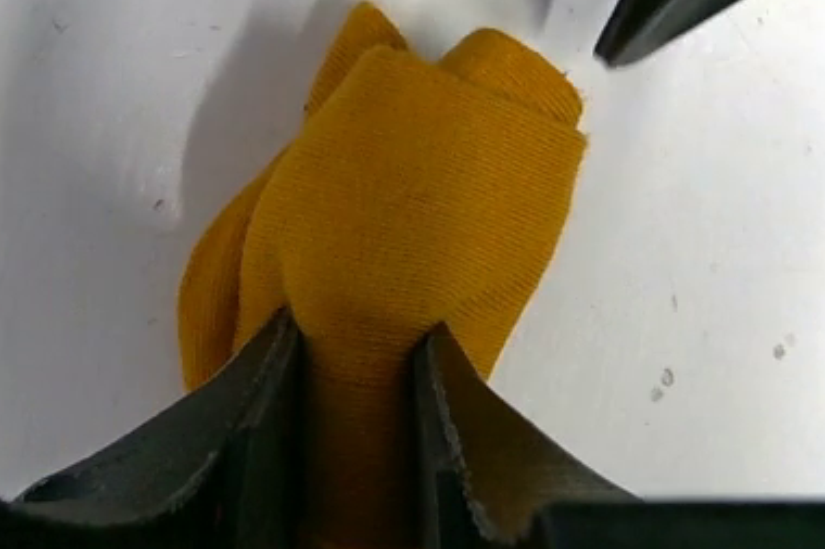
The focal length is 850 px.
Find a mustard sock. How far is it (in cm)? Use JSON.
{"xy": [411, 213], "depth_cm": 13.2}
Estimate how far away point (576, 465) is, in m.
0.086
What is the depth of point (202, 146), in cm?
16.0
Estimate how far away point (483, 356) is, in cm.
14.7
